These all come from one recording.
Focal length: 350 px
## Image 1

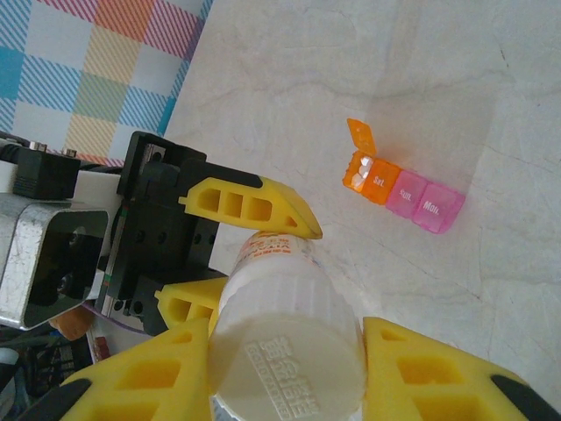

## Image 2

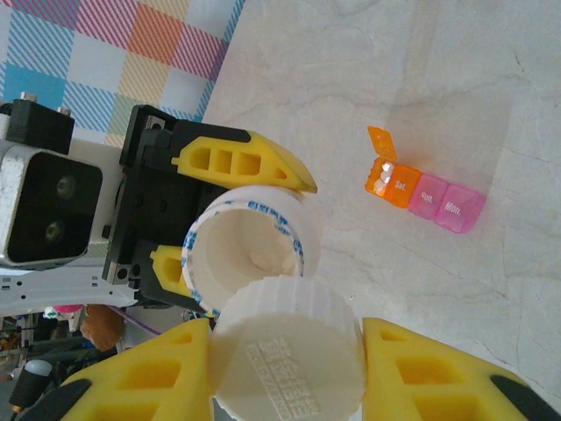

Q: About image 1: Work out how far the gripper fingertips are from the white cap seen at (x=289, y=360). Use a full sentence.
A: The distance from the fingertips to the white cap seen at (x=289, y=360) is 1.2 cm.
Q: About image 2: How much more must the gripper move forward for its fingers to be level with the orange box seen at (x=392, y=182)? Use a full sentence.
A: Ignoring sideways offset, the orange box seen at (x=392, y=182) is ahead of the fingertips along the gripper's axis by 25.9 cm.
